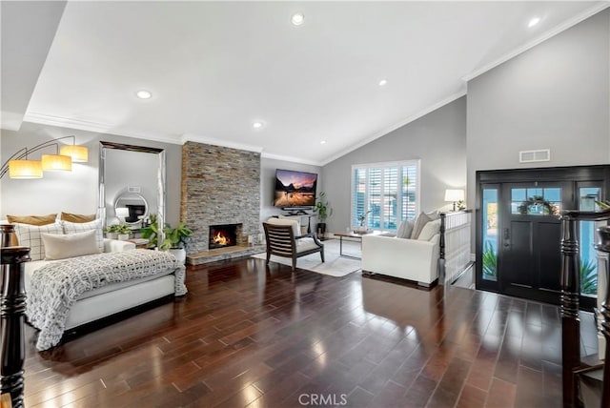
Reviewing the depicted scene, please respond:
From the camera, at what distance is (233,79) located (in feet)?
13.6

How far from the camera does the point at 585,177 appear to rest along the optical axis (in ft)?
12.7

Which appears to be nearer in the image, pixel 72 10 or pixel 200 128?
pixel 72 10

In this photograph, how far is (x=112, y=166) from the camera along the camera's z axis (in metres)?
4.69

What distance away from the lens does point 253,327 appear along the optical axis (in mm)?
2762

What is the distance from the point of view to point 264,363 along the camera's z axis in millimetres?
2164

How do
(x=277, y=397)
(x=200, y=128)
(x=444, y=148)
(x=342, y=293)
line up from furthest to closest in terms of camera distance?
(x=444, y=148) > (x=200, y=128) > (x=342, y=293) > (x=277, y=397)

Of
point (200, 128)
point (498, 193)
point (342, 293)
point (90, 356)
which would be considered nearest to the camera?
point (90, 356)

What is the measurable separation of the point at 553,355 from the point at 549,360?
13 cm

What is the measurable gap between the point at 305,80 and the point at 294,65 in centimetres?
46

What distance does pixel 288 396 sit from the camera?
5.95 ft

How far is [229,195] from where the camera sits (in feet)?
20.5

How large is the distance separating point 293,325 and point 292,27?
11.6ft

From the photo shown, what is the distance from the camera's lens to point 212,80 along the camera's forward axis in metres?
4.07

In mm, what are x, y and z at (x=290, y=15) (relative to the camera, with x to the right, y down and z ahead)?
(-176, -2242, 3223)

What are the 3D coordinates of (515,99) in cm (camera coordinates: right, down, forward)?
(356, -177, 459)

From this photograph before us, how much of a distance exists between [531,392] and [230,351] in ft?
7.39

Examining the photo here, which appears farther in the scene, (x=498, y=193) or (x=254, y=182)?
(x=254, y=182)

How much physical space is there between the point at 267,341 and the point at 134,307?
1.75 metres

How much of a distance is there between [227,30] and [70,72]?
2.04 metres

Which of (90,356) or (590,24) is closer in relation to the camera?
(90,356)

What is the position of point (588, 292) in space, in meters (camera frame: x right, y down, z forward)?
(3.88, 1.21, 3.70)

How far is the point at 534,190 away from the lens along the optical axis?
4.19 metres
